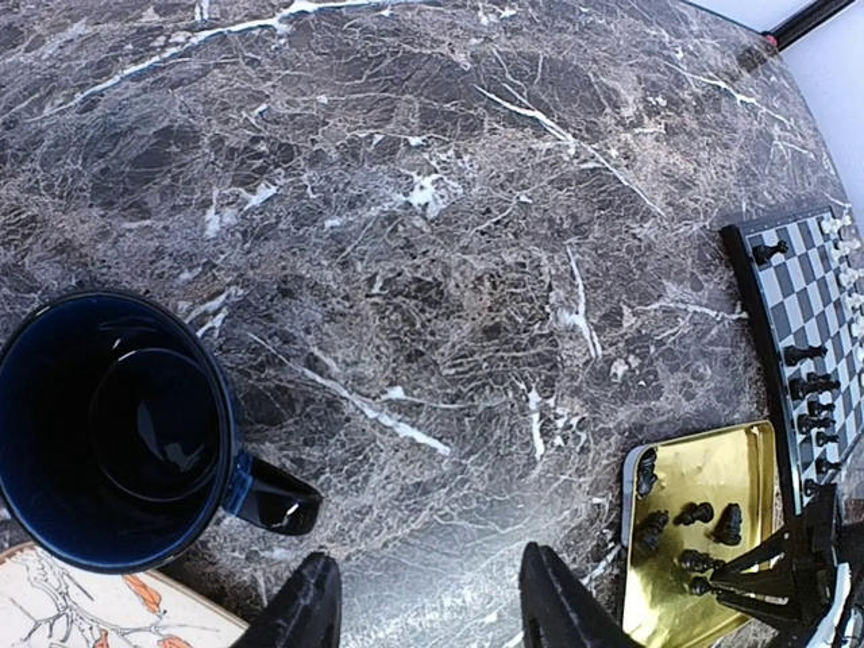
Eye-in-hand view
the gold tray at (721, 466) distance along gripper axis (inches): 6.3
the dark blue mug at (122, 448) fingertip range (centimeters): 16.7
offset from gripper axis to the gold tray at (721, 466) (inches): 8.9 right, 5.1 down
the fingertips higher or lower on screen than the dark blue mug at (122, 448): lower
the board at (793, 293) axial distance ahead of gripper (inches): 10.2
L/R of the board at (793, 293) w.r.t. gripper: right
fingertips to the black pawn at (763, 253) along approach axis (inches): 10.1
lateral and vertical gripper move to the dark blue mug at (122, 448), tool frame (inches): 5.6 left, 1.5 down
